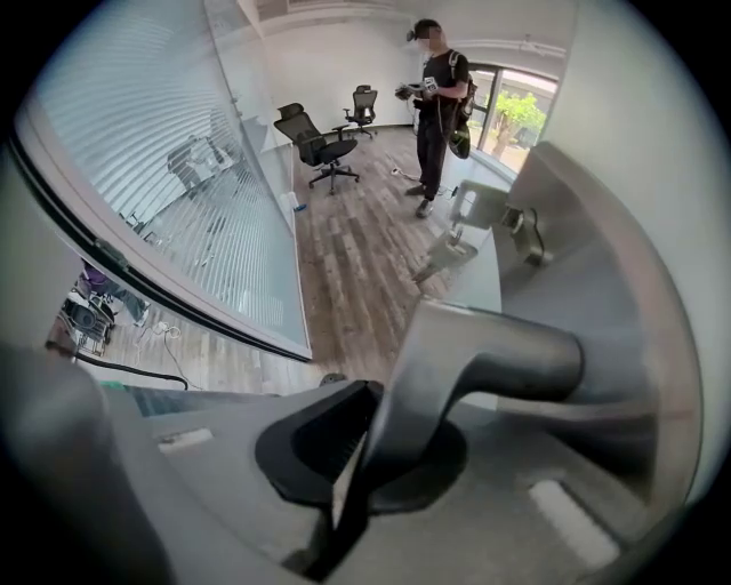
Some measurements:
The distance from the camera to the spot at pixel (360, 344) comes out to one hundred seven centimetres.
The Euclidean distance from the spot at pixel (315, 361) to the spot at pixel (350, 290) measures fifty-four centimetres.
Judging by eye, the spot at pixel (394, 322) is one hundred thirteen centimetres from the camera.
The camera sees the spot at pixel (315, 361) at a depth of one hundred two centimetres.
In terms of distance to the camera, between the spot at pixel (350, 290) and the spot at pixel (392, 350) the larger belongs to the spot at pixel (350, 290).
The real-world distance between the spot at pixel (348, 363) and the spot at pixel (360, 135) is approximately four hundred thirty-three centimetres.
